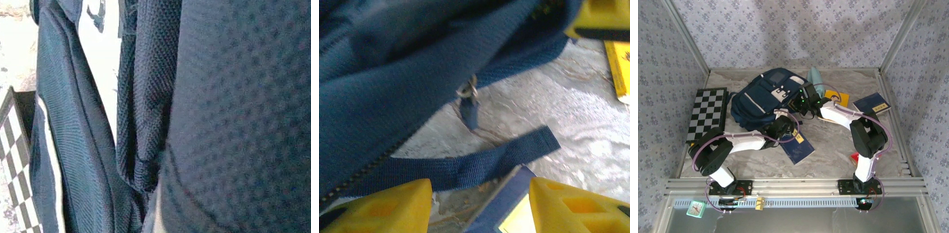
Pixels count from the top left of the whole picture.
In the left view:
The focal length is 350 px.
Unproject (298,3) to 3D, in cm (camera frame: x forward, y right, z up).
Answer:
(4.3, 1.8, 1.4)

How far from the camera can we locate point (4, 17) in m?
0.602

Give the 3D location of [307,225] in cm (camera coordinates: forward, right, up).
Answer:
(4.6, 2.1, -1.5)

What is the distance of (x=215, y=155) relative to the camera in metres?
0.052

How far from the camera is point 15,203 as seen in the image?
1.882 ft

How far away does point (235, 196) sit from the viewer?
4.9 centimetres

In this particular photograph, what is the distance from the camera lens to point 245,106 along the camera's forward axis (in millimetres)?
48

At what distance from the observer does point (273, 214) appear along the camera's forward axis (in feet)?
0.153

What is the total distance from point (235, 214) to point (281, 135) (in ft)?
0.045

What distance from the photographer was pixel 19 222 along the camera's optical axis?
1.887 feet

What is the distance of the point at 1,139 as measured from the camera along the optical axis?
576 mm

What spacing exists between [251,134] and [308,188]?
11 millimetres

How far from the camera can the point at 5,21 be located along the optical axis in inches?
23.64

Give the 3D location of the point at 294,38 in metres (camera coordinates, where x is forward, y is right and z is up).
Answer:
(0.044, 0.018, 0.010)

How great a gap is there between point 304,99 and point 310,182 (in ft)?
0.037
